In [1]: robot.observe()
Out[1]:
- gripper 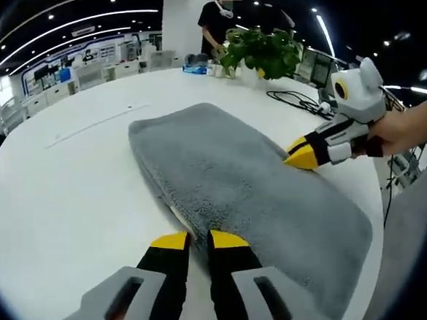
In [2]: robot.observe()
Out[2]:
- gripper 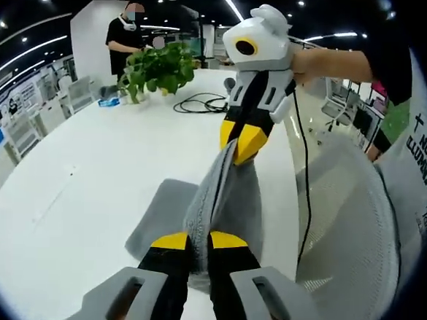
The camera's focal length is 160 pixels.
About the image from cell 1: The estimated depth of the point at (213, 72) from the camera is 68 cm.
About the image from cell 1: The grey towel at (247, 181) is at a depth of 16 cm.
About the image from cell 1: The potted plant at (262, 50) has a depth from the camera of 46 cm.
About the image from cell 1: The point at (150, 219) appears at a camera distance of 13 cm.
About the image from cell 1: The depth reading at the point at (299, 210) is 13 cm.
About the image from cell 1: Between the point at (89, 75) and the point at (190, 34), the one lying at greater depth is the point at (190, 34).
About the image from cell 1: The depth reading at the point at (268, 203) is 14 cm.
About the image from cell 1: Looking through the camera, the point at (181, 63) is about 248 cm away.
